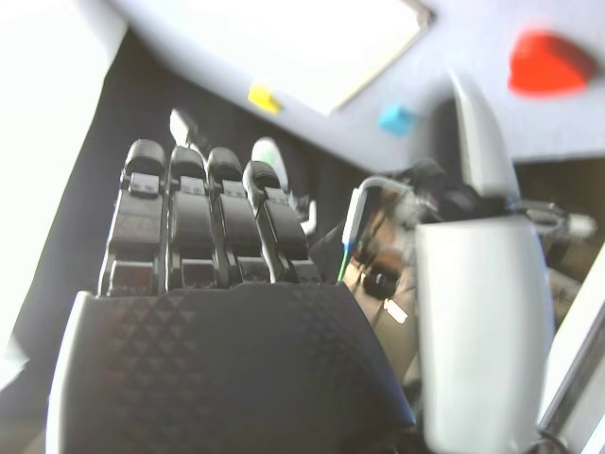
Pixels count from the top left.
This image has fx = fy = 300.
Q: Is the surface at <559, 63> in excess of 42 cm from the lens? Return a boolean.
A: False
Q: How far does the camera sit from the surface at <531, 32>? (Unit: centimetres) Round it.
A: I'd say 19 cm.
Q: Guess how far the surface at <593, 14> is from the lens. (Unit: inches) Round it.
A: 6 in, roughly.
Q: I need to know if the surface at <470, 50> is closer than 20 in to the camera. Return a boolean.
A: True
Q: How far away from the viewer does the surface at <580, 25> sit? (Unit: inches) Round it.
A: Approximately 7 in.
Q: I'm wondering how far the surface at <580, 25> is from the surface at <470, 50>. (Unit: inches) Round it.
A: Roughly 3 in.
